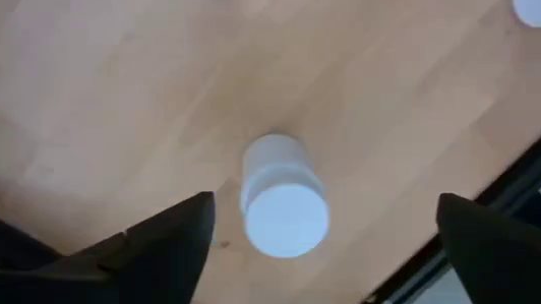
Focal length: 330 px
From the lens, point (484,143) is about 0.213 m away.
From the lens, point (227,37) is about 0.183 m away.
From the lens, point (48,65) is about 0.183 m away.
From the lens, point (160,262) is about 0.076 m away.
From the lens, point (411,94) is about 0.199 m away.
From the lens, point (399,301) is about 0.243 m away.
